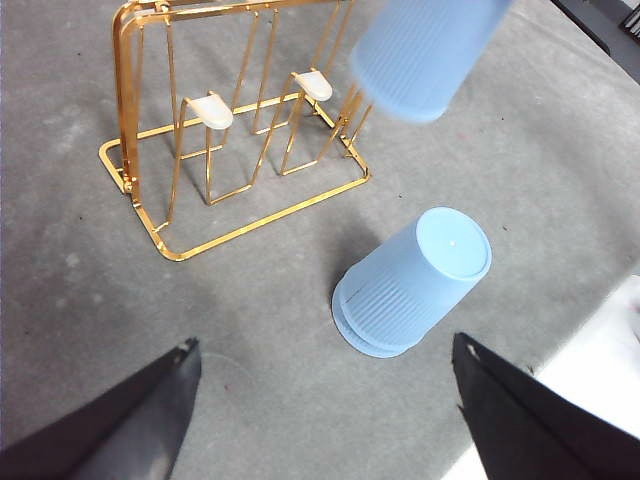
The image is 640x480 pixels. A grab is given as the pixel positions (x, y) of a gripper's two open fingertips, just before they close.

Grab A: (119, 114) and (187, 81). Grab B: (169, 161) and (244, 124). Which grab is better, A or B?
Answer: B

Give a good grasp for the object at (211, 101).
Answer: [[166, 148], [235, 121]]

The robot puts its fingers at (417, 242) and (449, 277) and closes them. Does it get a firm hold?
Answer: No

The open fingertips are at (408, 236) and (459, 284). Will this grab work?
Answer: No

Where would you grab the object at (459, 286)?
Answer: [[392, 216], [476, 305]]

